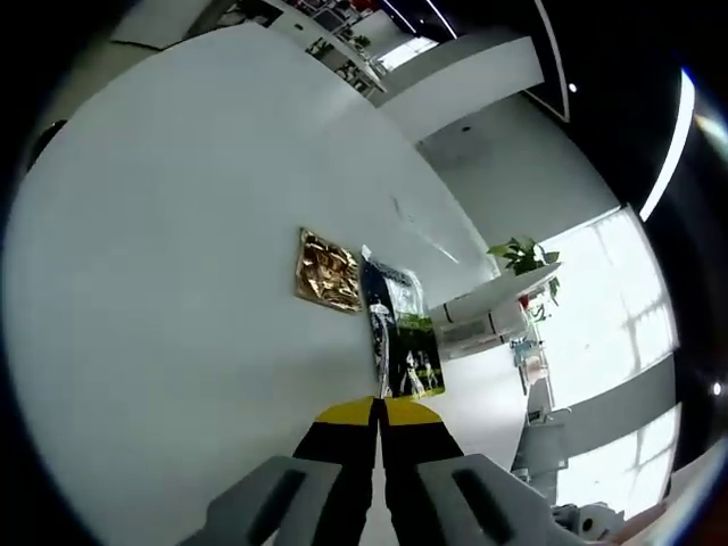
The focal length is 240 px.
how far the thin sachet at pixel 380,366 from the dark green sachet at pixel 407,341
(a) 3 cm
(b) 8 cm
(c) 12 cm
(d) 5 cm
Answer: (d) 5 cm
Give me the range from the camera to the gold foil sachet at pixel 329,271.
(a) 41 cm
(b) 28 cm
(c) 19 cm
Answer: (c) 19 cm
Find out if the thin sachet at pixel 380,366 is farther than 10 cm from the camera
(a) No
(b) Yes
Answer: (b) Yes
